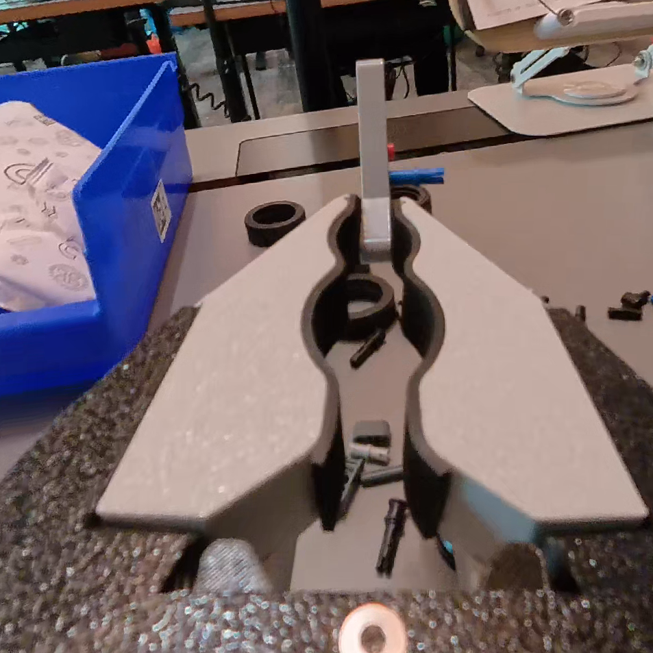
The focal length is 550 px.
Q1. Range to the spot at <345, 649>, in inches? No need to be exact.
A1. Estimated at 2 inches.

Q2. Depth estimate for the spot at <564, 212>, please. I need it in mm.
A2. It's roughly 357 millimeters from the lens.

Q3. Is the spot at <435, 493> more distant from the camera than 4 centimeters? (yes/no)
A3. Yes

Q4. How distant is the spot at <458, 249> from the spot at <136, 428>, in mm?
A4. Estimated: 67 millimeters.

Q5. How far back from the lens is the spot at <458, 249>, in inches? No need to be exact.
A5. The spot at <458, 249> sits about 4 inches away.

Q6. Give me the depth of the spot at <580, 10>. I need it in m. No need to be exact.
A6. The camera is 0.36 meters from the spot at <580, 10>.

